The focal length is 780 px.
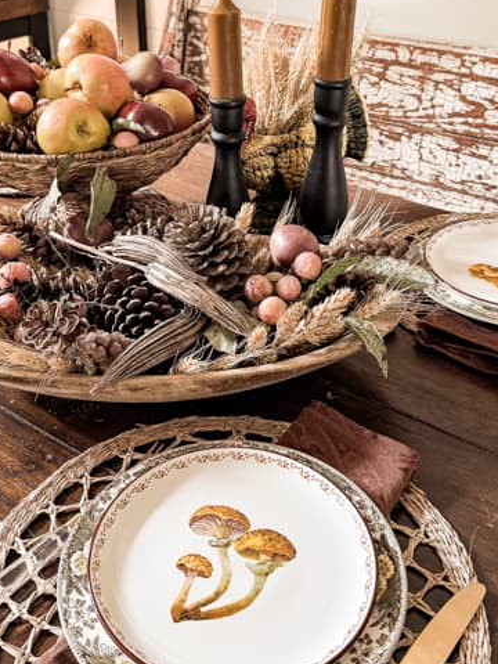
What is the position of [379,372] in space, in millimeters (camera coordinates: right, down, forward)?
(144, 44, 868)

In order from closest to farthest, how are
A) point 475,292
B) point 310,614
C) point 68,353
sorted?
point 310,614 → point 68,353 → point 475,292

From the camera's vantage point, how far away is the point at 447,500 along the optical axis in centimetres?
71

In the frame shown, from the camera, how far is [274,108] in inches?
39.9

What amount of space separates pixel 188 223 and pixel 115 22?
2.06m

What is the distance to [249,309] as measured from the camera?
0.78m

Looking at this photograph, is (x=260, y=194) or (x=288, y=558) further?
(x=260, y=194)

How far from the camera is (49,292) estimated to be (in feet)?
2.55

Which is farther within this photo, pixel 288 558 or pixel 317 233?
pixel 317 233

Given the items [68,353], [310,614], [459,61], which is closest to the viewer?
[310,614]

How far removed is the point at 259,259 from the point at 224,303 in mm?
90

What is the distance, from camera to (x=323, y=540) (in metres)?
0.63

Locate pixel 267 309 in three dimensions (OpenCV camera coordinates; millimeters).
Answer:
(18, -23, 756)

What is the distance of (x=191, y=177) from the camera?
1.32 metres

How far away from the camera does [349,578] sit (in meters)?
0.60

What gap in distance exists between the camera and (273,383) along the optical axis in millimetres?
806

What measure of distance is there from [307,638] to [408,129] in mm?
1689

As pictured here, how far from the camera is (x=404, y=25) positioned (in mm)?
1990

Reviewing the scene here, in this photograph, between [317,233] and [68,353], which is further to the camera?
[317,233]

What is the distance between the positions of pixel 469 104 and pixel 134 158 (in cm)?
129

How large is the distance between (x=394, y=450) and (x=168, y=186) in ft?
2.33

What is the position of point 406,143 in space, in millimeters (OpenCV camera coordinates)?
(424, -509, 2053)

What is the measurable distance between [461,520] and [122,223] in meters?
0.48
